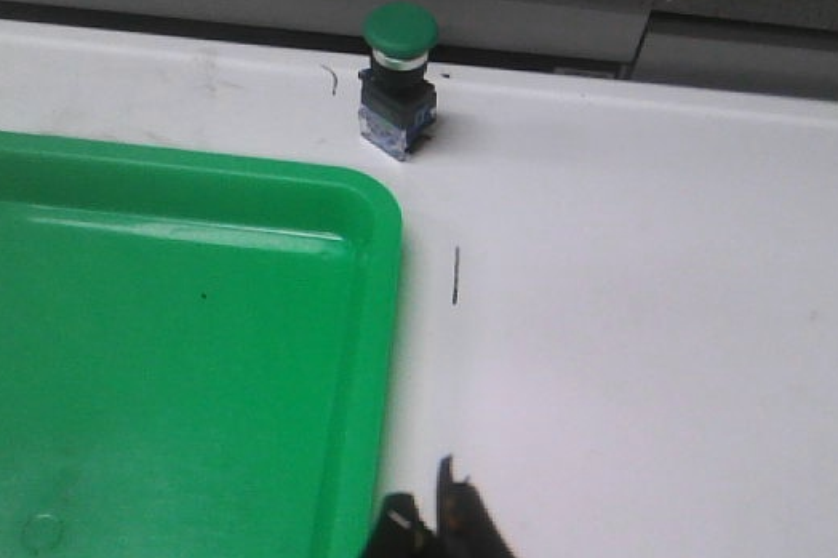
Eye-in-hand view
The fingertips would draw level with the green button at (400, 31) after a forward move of 33.0 cm.
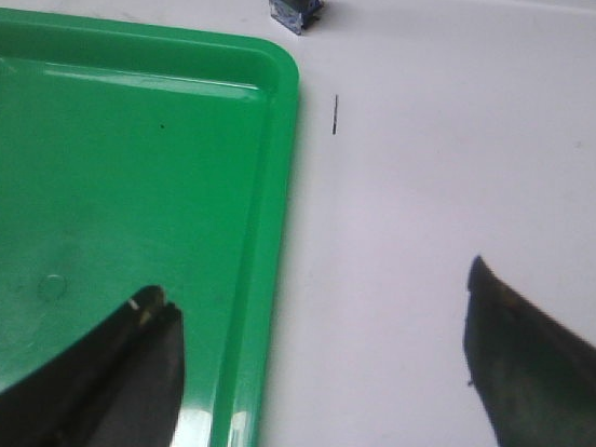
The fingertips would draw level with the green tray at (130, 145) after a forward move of 25.7 cm.
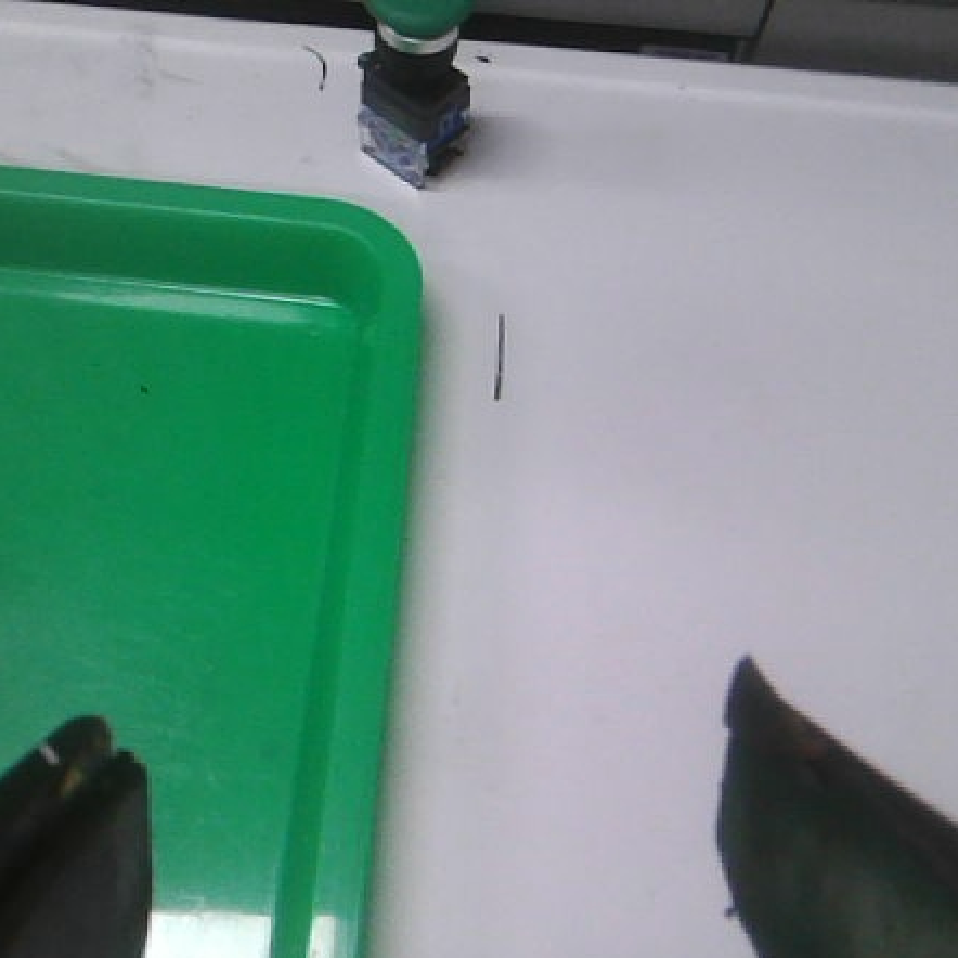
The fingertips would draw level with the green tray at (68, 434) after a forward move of 24.8 cm.
